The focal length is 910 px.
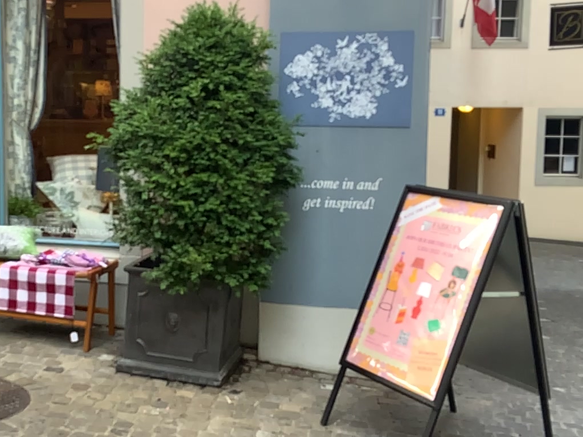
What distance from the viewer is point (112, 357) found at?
15.4 feet

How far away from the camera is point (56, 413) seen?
12.7 ft

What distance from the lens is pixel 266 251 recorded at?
4.30 metres

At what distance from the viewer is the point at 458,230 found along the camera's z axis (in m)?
3.91

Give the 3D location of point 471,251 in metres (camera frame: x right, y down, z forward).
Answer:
(0.71, 0.13, 3.72)

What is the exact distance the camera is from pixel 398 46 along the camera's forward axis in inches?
184

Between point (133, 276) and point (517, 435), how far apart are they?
1.90m

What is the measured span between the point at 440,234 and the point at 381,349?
554mm

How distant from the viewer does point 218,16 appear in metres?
4.25

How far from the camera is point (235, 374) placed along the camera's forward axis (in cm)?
465

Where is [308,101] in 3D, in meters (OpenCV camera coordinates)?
(0.09, -0.62, 4.80)

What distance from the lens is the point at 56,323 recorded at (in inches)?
189

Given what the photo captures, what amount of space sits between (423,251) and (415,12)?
1367mm

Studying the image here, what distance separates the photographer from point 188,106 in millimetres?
4175

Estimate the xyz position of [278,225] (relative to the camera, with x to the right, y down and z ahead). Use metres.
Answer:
(-0.06, 0.03, 4.32)
